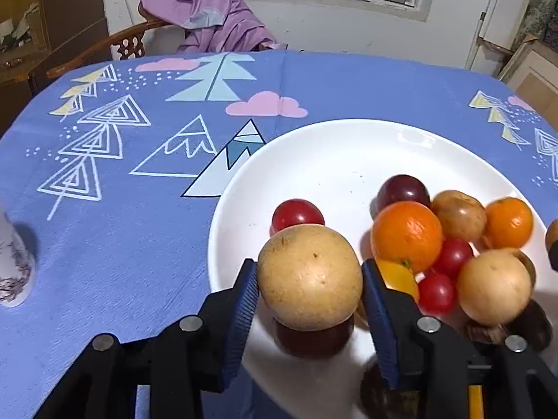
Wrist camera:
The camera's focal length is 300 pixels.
[request] If a laser pointer held at the dark fruit @ [401, 187] put its dot on the large tan round fruit @ [308, 267], in which direction across the image was it shining, left or right?
[reply] Left.
[request] Which of the dark fruit @ [401, 187] or the large tan round fruit @ [308, 267] could a straight wire from the camera reach only using the longer length?
[reply] The dark fruit.
[request] First claim: the large tan round fruit @ [308, 267] is nearer the camera than the dark fruit @ [401, 187]. Second claim: the dark fruit @ [401, 187] is nearer the camera than the large tan round fruit @ [308, 267]. Which is true, the second claim or the first claim?
[reply] The first claim.
[request] Using only one horizontal arrow key, which one, right or left, walks a crosshair from the large tan round fruit @ [308, 267] onto the dark fruit @ [401, 187]?
[reply] Right.
